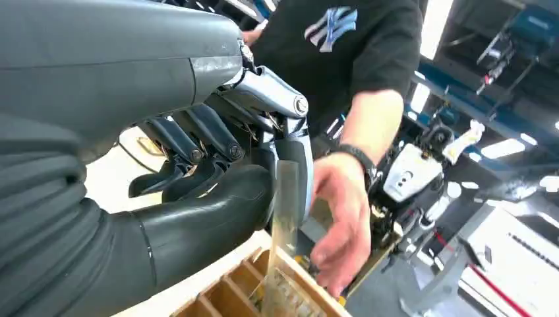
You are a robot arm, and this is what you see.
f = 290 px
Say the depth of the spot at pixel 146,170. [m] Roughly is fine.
~0.53 m
